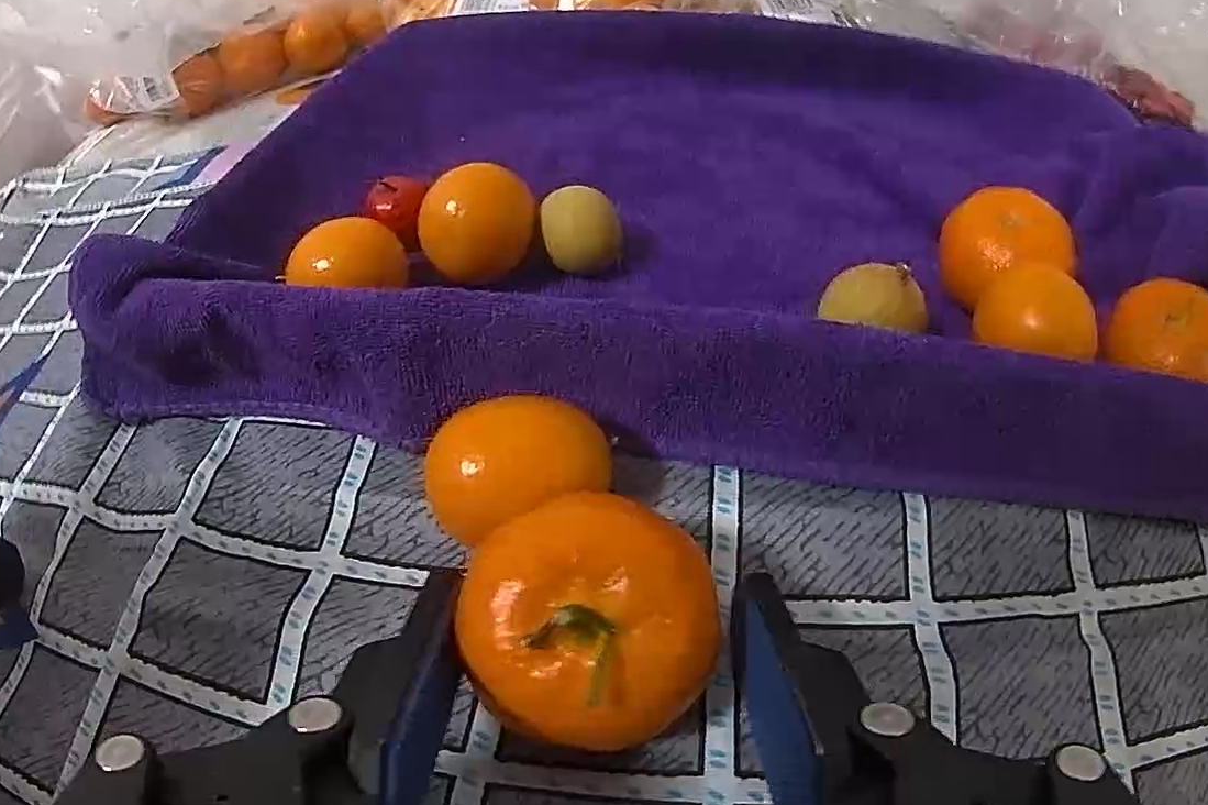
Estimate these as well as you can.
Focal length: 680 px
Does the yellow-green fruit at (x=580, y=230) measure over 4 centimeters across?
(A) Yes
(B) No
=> (B) No
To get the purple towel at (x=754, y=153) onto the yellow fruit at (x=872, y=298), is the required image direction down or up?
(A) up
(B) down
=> (B) down
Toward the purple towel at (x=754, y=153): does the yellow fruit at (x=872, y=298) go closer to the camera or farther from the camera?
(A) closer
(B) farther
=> (B) farther
